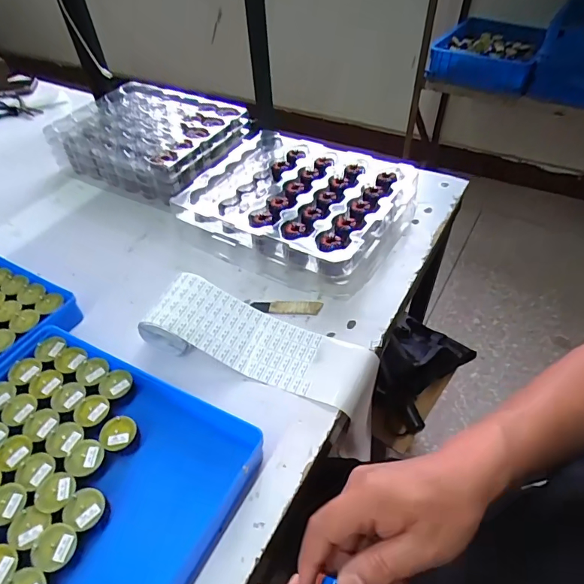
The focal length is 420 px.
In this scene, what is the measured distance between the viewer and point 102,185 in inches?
31.14

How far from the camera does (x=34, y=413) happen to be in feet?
1.417

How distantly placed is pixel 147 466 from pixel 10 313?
294 millimetres

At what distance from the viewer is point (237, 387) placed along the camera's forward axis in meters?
0.472

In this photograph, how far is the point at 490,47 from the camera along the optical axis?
1.494 m

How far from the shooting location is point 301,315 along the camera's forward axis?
54.6 cm

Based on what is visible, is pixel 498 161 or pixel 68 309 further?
pixel 498 161

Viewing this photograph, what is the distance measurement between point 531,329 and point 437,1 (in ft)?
4.142

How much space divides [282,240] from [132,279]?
24.2 centimetres

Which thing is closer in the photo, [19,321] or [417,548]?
[417,548]

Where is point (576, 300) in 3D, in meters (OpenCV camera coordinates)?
(1.239, 0.040, 1.821)

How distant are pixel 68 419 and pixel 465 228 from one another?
63.80 inches

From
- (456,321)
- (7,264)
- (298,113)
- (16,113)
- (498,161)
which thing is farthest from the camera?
(298,113)

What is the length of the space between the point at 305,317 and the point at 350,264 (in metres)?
0.092

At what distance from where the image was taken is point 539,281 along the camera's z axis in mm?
1792

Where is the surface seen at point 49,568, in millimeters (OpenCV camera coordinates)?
(-200, 228, 328)

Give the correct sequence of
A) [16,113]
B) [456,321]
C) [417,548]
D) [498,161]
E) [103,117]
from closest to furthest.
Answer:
[417,548] → [103,117] → [16,113] → [456,321] → [498,161]

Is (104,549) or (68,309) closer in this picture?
(104,549)

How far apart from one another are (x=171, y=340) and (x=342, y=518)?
0.302 metres

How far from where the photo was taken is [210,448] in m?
0.425

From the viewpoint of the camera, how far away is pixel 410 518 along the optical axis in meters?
0.262

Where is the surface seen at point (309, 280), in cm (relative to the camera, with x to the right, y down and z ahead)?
(2.4, -1.4, 58.7)

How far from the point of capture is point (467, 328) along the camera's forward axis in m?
1.437
